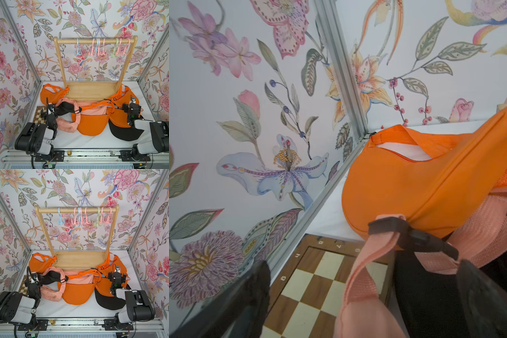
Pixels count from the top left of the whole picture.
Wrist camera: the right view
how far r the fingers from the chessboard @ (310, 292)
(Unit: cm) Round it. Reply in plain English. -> The gap is 12cm.
